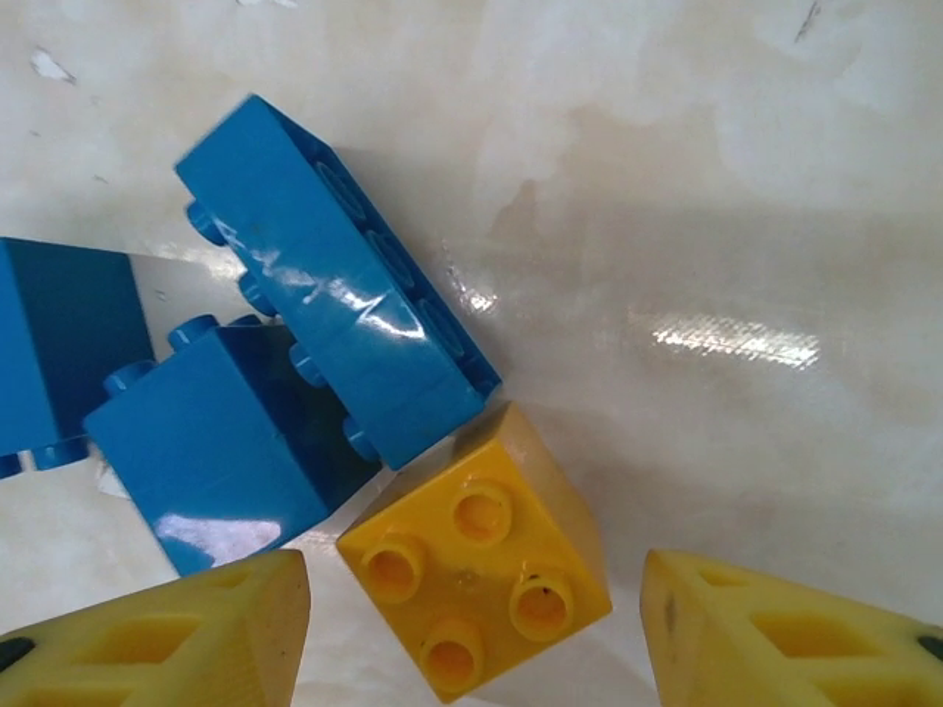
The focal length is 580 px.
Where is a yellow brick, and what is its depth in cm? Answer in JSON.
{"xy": [473, 578], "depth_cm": 8.5}
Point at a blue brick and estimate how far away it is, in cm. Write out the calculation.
Location: (342, 315)
Endpoints: (216, 129), (454, 429)
Span in the image = sqrt((454 - 216)**2 + (429 - 129)**2) = 383 px
Real span ~ 6.3 cm
Distance from the camera = focal length * real span / span in the image = 580 * 6.3 / 383 = 9.5 cm
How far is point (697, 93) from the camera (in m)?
0.114
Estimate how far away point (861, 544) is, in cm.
11.6
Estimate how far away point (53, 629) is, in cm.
6.6
